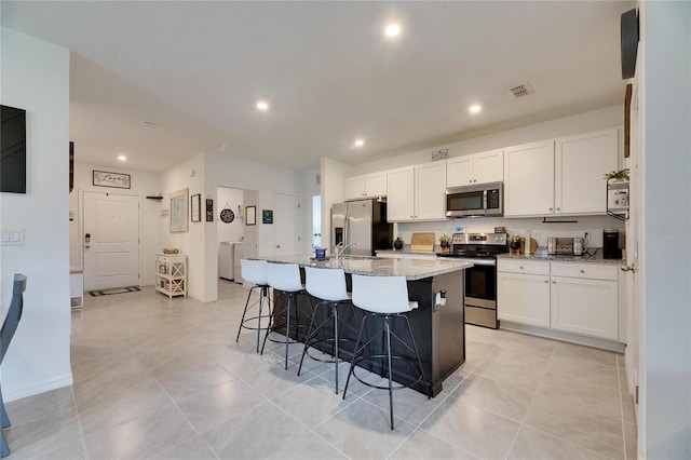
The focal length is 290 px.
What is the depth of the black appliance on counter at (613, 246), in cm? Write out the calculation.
Endpoints: (612, 229), (612, 259)
True span ≈ 31.9 cm
Span in pixels = 259 - 229 = 30 px
Depth = focal length · true span / span in pixels = 290 · 31.9 / 30 = 308.4 cm
